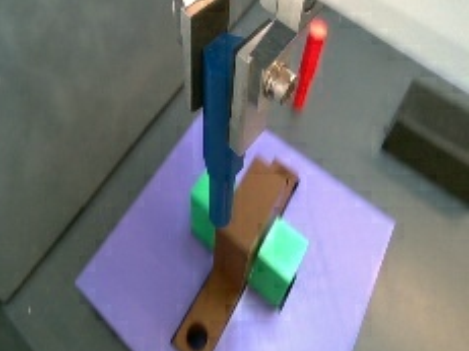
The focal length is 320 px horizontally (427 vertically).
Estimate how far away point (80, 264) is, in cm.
36.4
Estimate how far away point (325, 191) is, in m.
0.342
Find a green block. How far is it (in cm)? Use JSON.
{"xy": [281, 256], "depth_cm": 25.3}
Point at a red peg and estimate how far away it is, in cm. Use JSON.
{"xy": [317, 31], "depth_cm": 38.1}
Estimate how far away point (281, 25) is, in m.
0.107
